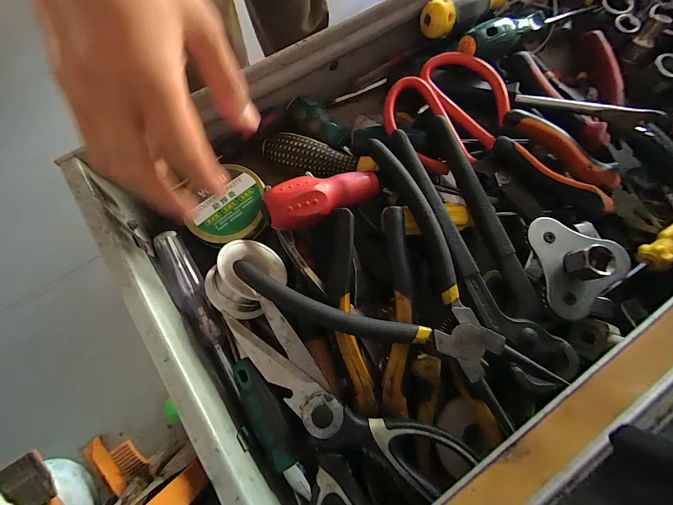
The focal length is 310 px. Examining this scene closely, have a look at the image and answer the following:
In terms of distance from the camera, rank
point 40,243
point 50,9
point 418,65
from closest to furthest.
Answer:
point 50,9, point 418,65, point 40,243

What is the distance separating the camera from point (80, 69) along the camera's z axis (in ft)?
0.47

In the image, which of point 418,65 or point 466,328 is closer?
point 466,328

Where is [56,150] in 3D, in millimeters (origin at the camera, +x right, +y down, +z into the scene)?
(-1748, -637, 1910)

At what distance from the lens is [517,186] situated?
242mm

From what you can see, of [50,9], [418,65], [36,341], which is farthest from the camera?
[36,341]

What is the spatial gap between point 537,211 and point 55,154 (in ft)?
8.62

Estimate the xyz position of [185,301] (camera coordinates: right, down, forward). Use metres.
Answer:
(-0.108, 0.035, 0.218)

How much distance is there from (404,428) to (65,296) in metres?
1.32

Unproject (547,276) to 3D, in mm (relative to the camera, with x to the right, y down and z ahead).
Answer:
(153, 18, 222)

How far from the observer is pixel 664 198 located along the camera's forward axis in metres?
0.27

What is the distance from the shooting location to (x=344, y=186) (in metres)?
0.21

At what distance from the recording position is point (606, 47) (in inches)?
11.01

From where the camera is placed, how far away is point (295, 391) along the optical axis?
18.9 cm

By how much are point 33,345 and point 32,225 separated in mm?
1164

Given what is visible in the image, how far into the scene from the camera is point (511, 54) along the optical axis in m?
0.27

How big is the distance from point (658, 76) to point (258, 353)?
0.43m

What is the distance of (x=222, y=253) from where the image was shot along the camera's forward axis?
211 mm

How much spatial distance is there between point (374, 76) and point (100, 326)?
46.70 inches

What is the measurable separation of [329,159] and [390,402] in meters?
0.19

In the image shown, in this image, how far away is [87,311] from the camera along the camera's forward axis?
104.7 centimetres

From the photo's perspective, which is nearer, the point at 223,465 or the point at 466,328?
the point at 223,465

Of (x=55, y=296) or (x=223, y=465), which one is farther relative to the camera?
(x=55, y=296)
